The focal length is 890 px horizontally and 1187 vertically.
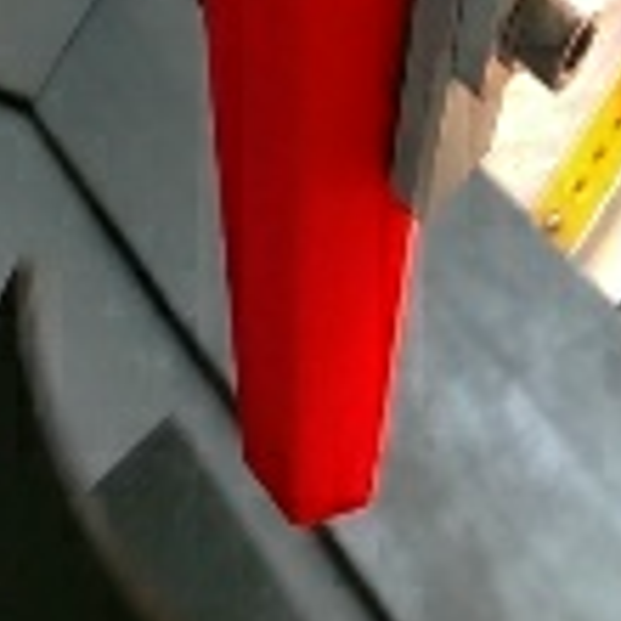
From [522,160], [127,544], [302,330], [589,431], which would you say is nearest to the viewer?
[302,330]

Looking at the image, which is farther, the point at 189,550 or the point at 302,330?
the point at 189,550

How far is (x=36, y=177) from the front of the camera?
1.598 feet

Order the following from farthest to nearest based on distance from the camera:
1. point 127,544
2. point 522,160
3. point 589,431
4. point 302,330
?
point 522,160 > point 589,431 > point 127,544 > point 302,330

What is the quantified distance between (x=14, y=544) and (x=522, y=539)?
0.28 m

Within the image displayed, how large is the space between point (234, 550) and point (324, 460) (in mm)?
106

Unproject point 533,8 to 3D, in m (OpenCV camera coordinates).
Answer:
(0.028, -0.028, 0.110)

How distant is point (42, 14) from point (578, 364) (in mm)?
357

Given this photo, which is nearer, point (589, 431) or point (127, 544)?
point (127, 544)

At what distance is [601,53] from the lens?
2.014 feet

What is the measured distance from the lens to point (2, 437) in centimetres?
21.9

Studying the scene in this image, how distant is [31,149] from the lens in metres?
0.51

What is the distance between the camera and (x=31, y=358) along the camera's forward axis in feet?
0.71

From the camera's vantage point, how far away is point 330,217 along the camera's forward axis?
146 millimetres

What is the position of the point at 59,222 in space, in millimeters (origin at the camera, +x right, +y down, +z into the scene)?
(-135, -35, 468)

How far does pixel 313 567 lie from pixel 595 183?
28.4 cm

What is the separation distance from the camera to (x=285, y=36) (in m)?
0.12

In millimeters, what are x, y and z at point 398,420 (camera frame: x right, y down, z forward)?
(44, 41, 454)

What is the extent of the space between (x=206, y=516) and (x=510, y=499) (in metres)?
0.19

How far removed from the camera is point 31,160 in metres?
0.50

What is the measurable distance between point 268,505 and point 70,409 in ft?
0.35

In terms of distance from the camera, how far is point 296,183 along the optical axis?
13.8 cm
